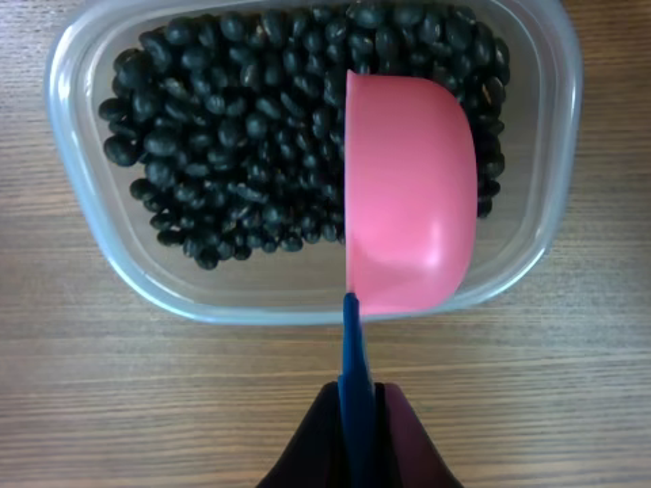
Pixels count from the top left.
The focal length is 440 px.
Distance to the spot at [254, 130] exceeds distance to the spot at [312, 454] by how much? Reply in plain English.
Looks like 8.8 cm.

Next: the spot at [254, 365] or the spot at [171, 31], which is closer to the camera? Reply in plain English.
The spot at [171, 31].

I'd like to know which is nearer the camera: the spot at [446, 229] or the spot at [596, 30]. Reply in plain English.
Looks like the spot at [446, 229].

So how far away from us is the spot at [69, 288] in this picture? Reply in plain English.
Roughly 26.2 cm from the viewpoint.

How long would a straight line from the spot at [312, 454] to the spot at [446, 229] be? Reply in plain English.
7.1 cm or so.

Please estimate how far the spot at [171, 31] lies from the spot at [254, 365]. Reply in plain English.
20.3 cm or so.

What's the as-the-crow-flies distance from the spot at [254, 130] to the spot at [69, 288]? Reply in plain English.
Approximately 17.6 cm.

